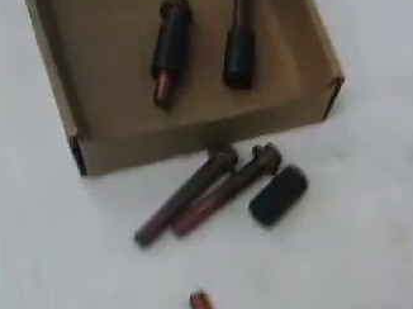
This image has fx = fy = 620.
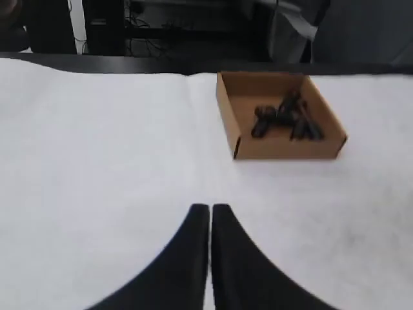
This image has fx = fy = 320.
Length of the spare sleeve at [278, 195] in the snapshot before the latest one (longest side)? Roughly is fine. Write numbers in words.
Thirty-nine millimetres
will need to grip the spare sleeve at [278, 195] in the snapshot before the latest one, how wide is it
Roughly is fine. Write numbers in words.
Eighteen millimetres
